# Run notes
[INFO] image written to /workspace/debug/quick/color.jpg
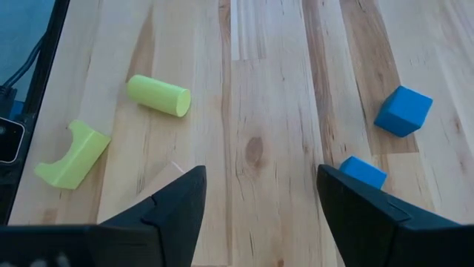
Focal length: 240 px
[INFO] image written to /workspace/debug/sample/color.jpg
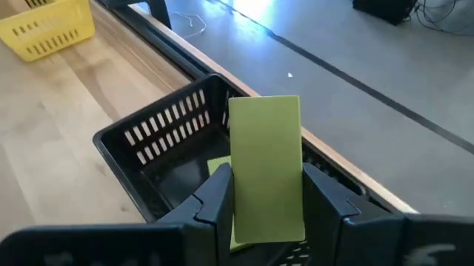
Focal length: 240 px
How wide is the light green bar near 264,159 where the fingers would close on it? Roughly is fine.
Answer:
3 cm
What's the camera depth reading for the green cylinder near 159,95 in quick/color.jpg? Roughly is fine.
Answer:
24 cm
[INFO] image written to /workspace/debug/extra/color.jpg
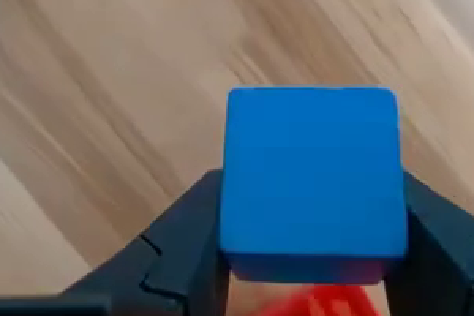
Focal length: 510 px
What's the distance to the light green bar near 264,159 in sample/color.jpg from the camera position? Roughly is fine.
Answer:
10 cm
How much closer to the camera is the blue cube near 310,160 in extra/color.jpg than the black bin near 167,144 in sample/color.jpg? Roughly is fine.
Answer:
13 cm
